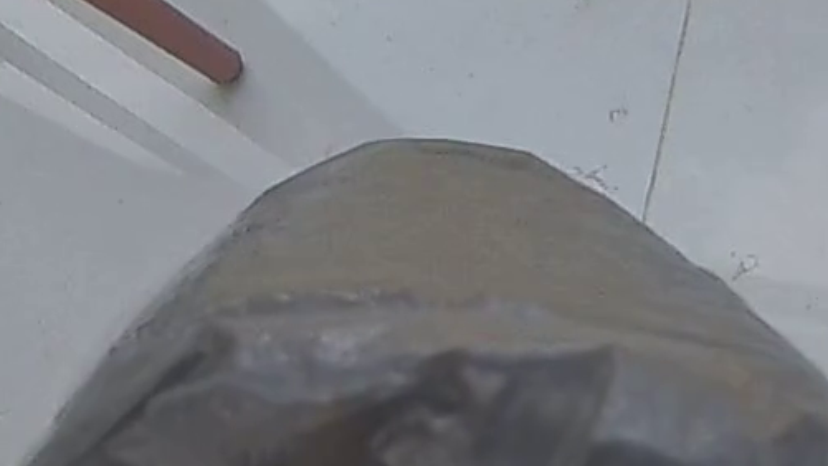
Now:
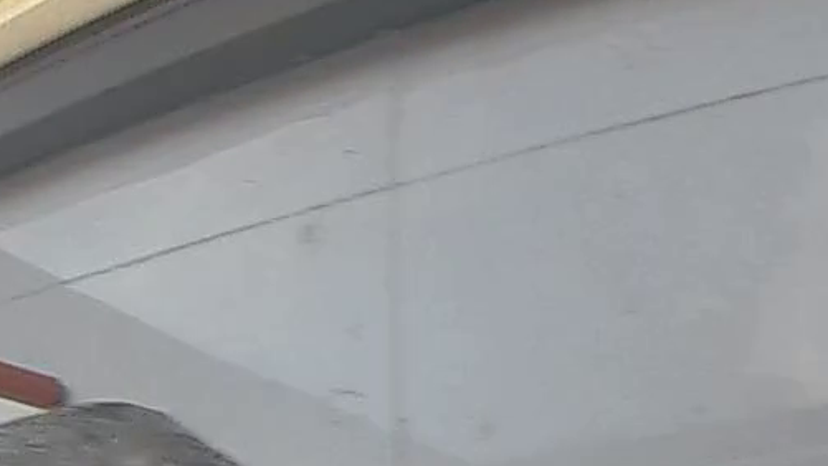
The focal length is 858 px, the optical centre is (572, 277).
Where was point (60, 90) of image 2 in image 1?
out of view
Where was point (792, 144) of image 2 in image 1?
out of view
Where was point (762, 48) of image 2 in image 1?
out of view
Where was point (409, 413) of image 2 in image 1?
[654, 224]
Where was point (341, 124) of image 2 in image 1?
out of view
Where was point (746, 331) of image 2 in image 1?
out of view
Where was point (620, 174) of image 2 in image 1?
out of view
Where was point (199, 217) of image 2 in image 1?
out of view
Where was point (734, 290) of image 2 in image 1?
out of view
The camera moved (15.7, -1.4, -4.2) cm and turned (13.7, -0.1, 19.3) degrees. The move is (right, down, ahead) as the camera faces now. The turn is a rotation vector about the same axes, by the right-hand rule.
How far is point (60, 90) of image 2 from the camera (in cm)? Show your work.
In image 1: out of view, so can't triangulate
Depth by eye ≈ 69.1 cm
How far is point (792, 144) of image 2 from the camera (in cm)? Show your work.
In image 1: out of view, so can't triangulate
Depth by eye ≈ 52.0 cm
